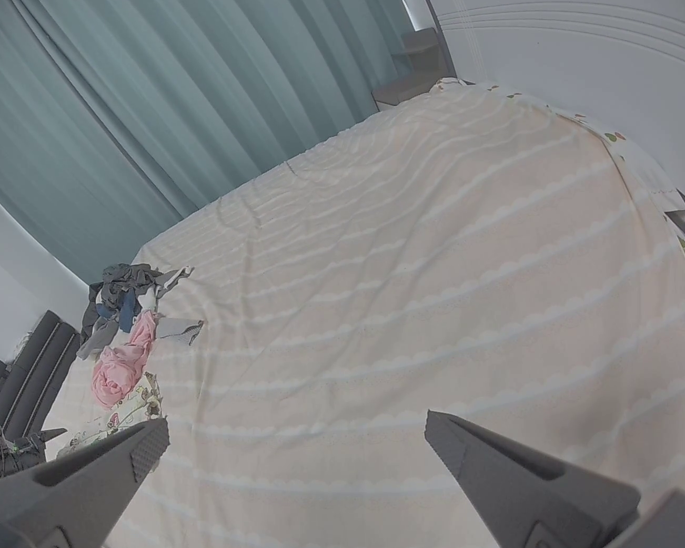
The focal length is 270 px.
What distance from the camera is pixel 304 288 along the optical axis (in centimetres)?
54.7

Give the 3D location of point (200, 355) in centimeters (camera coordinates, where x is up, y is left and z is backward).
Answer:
(-17.9, 30.6, -52.7)

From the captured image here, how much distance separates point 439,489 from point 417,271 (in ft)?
0.992

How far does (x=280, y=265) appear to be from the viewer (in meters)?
0.639

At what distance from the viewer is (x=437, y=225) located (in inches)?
17.94

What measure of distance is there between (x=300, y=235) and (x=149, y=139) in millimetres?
1365

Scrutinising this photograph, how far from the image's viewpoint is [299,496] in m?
0.280

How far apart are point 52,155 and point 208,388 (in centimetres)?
212.4

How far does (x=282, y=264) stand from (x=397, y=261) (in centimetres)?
28.7

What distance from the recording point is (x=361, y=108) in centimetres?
141.8

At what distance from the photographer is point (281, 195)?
943 millimetres

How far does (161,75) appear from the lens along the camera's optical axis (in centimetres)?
104.9

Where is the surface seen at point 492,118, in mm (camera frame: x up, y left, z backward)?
(334, -338, -527)

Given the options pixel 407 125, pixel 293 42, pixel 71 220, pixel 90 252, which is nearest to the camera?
pixel 407 125

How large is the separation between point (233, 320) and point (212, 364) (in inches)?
4.37

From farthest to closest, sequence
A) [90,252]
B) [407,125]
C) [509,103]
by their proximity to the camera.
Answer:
[90,252]
[407,125]
[509,103]

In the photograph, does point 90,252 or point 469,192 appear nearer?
point 469,192

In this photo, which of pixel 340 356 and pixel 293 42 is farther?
pixel 293 42

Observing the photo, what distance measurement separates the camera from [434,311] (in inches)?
15.16

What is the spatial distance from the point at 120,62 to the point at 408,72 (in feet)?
5.207

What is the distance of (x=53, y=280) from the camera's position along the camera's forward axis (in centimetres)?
164.7

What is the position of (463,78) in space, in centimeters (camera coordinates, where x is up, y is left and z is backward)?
(79.3, -52.7, -96.3)
